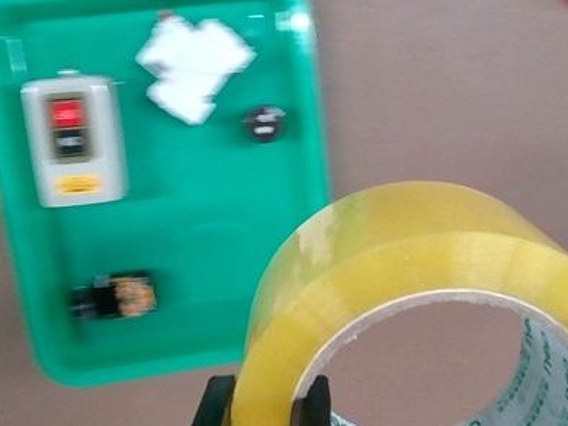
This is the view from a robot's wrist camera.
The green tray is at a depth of 0.499 m.
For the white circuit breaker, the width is 0.065 m.
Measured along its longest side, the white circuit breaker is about 0.101 m.
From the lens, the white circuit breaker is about 0.421 m away.
